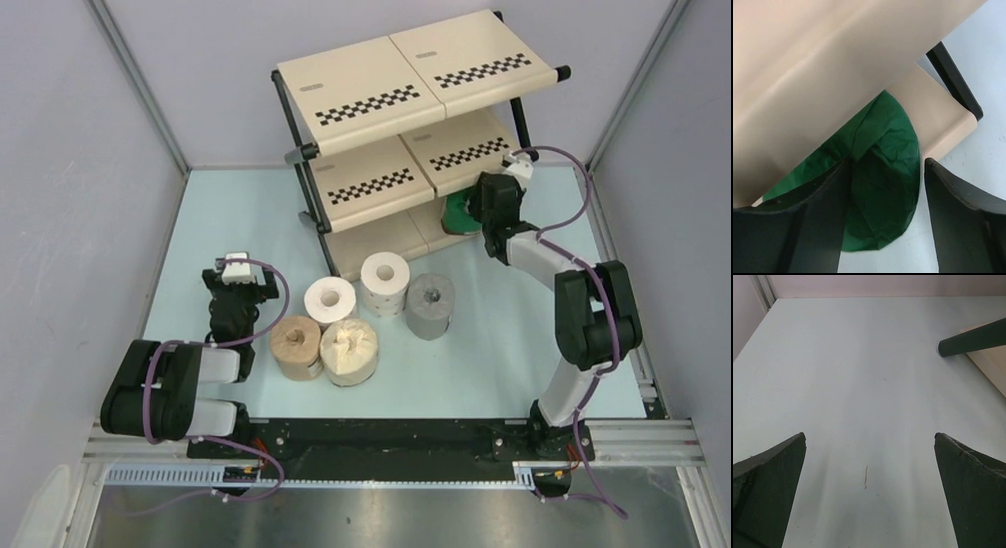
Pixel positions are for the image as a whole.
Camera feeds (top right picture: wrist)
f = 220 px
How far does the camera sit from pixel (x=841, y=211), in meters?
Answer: 0.119 meters.
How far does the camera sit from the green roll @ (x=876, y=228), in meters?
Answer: 0.128 meters.
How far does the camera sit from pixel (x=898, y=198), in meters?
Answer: 0.126 meters.
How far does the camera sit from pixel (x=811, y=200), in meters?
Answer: 0.080 meters.
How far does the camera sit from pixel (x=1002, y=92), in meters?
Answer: 0.252 meters.
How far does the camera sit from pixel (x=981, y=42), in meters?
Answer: 0.276 meters.
